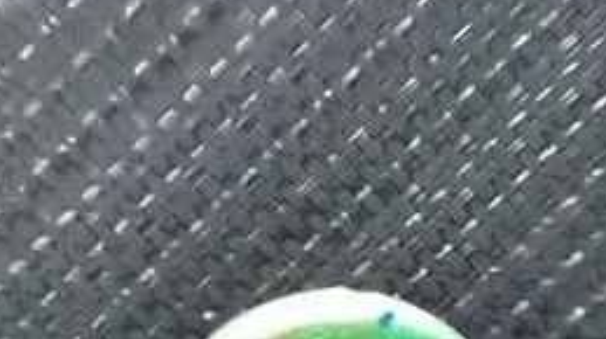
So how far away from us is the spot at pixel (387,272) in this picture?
11.1 centimetres
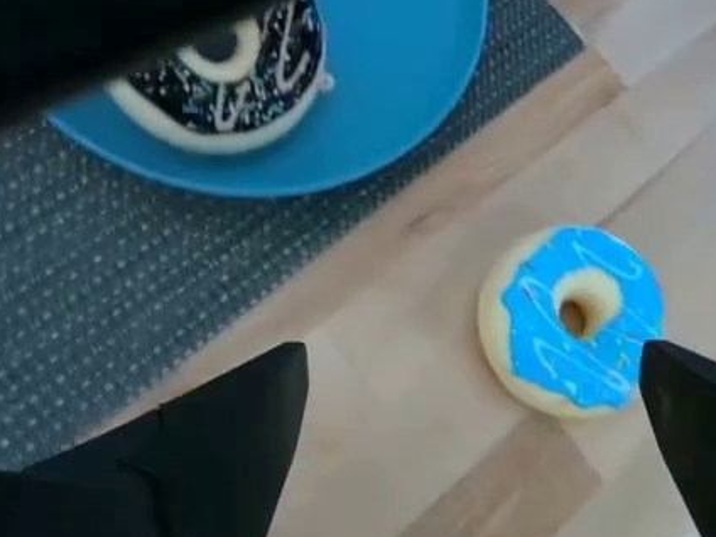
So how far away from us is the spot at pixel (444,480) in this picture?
22.4 centimetres
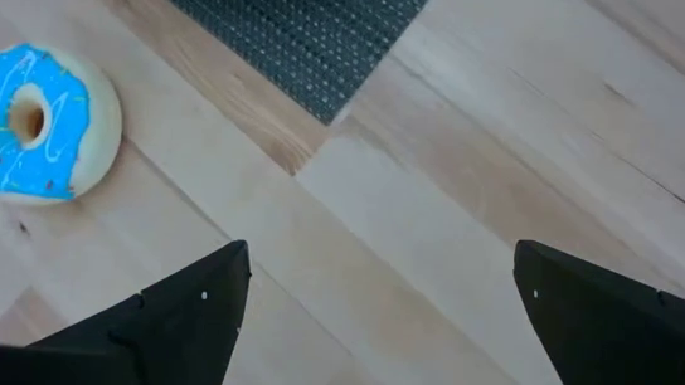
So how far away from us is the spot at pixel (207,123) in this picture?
21.2 centimetres
